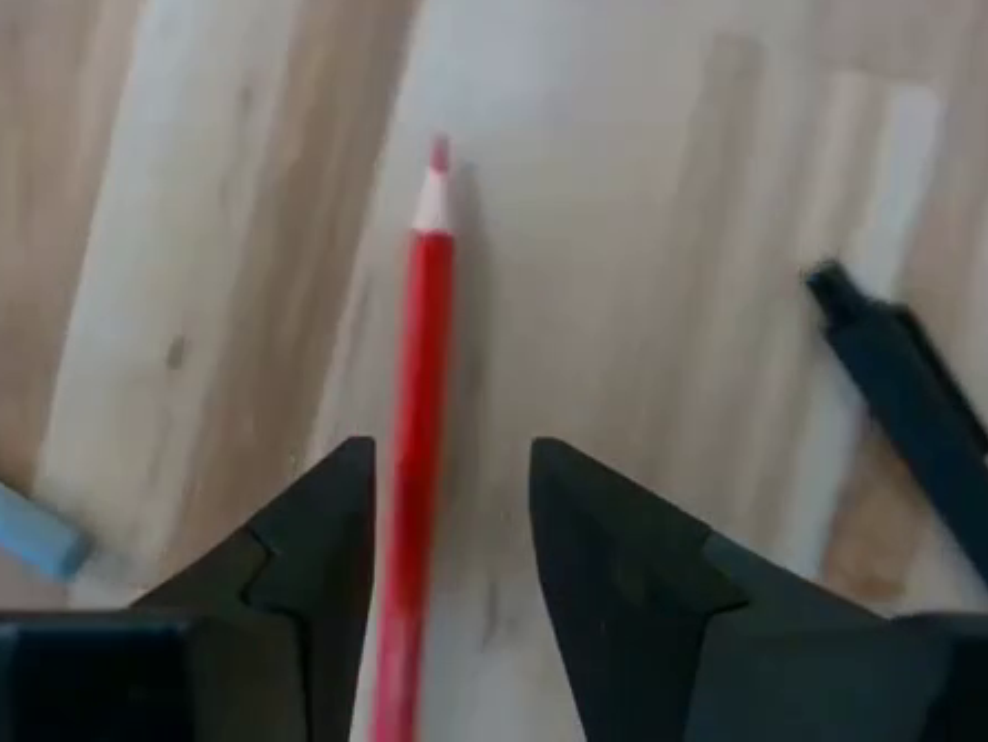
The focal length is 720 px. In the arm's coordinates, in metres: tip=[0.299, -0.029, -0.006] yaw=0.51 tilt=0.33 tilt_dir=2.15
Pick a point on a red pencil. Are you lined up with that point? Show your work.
Red pencil: pixel (428, 366)
Spot straight below the gripper: (462, 464)
Gap right in the picture: about -0.006 m
Gap up in the picture: about 0.016 m
Picture right, in the arm's axes = (cos(yaw), sin(yaw)) = (cos(0.51), sin(0.51)) = (0.873, 0.488)
Picture up, in the arm's axes = (-sin(yaw), cos(yaw)) = (-0.488, 0.873)
Move = gap right * picture right + gap up * picture up = -0.006 * (0.873, 0.488) + 0.016 * (-0.488, 0.873) = (-0.013, 0.011) m
Goal = tip + move = (0.299, -0.029) + (-0.013, 0.011) = (0.286, -0.018) m
Length of the move = sqrt((-0.013)^2 + 0.011^2) = 0.017 m
Lined up (within 0.02 m)? 0.017 < 0.02, so yes
